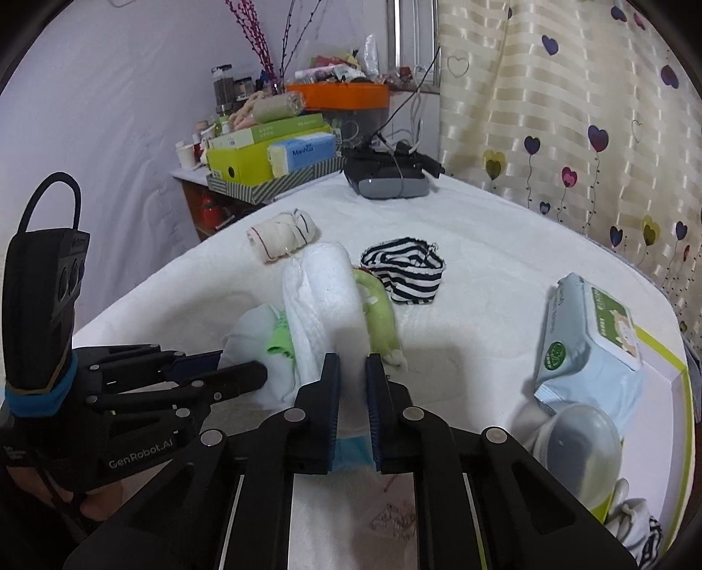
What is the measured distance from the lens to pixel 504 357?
0.202 m

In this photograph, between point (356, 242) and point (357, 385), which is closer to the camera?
point (357, 385)

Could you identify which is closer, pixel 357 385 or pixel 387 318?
pixel 357 385

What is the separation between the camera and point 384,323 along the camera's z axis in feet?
0.600

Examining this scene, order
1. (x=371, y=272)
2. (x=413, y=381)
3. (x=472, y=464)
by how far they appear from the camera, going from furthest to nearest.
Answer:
(x=371, y=272) > (x=413, y=381) > (x=472, y=464)

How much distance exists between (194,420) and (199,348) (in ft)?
0.454

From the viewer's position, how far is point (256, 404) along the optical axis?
0.161 metres

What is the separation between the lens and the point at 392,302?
253mm

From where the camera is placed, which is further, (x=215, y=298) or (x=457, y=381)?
(x=215, y=298)

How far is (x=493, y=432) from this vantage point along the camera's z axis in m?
0.064

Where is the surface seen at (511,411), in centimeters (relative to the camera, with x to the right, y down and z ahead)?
(12.4, 9.0, 16.5)

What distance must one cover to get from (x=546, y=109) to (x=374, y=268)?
56.5cm

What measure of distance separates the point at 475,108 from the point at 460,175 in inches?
6.76

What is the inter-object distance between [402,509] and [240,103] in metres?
1.168

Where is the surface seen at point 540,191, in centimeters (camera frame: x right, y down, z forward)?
(45.1, -24.3, 48.6)

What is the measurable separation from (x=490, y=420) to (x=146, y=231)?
118.7 centimetres

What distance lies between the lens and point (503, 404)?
0.560 ft

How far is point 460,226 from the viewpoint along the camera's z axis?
1.179ft

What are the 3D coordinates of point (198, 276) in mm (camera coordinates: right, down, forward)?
(-184, -22, 292)

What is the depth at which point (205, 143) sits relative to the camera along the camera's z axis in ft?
2.312

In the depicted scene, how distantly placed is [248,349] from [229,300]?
0.405ft

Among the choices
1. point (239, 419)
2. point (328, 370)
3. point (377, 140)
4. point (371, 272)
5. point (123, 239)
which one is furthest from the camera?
point (123, 239)

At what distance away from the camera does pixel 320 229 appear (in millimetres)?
355
